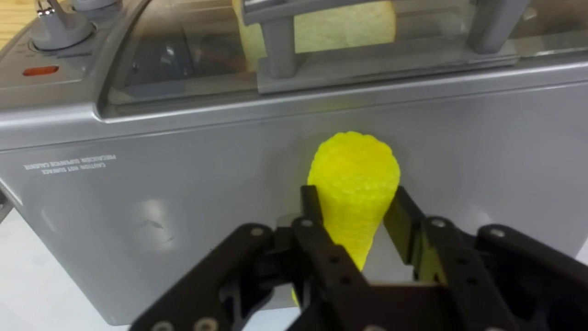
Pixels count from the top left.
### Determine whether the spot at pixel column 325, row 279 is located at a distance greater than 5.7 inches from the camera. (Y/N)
N

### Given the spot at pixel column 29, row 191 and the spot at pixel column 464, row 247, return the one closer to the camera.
the spot at pixel column 464, row 247

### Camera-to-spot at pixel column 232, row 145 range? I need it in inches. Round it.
7 inches

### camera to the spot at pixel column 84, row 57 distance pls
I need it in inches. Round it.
8 inches

